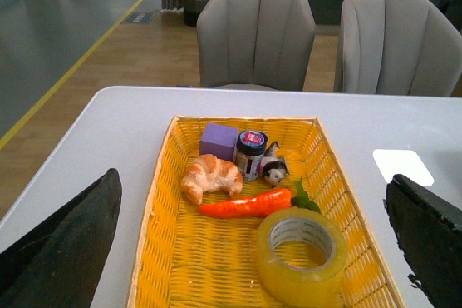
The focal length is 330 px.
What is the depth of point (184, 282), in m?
0.413
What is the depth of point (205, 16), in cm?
113.4
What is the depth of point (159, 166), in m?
0.495
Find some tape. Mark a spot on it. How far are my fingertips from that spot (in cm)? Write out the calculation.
Where the fingertips would meet: at (249, 184), depth ≈ 10.2 cm
Tape: at (299, 287), depth ≈ 37.7 cm
Forward = object depth − fingertip depth = 37.7 − 10.2 = 27.5 cm
Right of the fingertips ≈ 8.1 cm
Down from the fingertips ≈ 17.7 cm
Total distance = √(forward² + right² + down²) = √(27.5² + 8.1² + 17.7²) = 33.7 cm
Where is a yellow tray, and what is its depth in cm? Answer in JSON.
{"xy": [196, 262], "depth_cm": 43.6}
